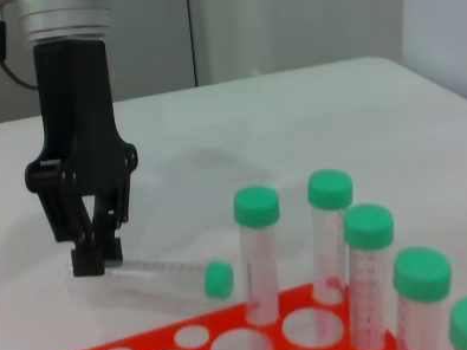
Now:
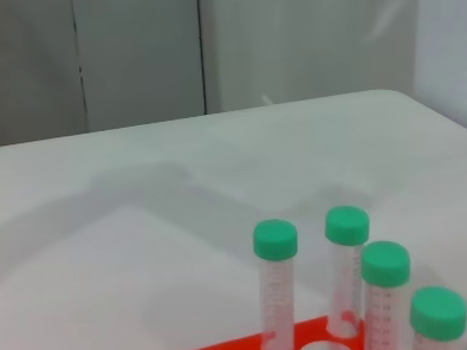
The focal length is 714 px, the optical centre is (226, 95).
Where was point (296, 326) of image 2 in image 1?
[280, 295]
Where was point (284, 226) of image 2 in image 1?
[265, 192]
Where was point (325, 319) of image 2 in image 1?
[311, 286]
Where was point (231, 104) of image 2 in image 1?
[221, 80]
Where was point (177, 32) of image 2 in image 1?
[165, 9]
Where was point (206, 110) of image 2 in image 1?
[197, 87]
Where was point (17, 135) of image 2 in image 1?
[7, 118]
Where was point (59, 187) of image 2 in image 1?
hidden
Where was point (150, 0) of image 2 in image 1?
out of view
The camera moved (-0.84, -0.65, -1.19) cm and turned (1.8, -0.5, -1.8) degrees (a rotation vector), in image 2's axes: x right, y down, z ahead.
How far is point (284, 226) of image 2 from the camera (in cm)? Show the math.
Match in image 1: (265, 192)
Lens distortion: small
Without the rotation = (265, 192) rotated by (-1.8, 0.5, 1.8) degrees = (268, 216)
Shift in x = 268 − 284 = -16 px
Pixels from centre = 268 − 226 = 42 px
Depth = (focal length × move right − pixels from centre × move ahead) / shift = (714 × (-0.84) − 42 × (-1.19)) / (-16) = (-599.76 − (-49.98)) / (-16) = -549.78 / (-16) = 34.4 cm
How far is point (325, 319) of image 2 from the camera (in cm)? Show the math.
Match in image 1: (311, 286)
Lens distortion: small
Without the rotation = (311, 286) rotated by (-1.8, 0.5, 1.8) degrees = (312, 313)
Shift in x = 312 − 325 = -13 px
Pixels from centre = 312 − 226 = 86 px
Depth = (focal length × move right − pixels from centre × move ahead) / shift = (714 × (-0.84) − 86 × (-1.19)) / (-13) = (-599.76 − (-102.34)) / (-13) = -497.42 / (-13) = 38.3 cm
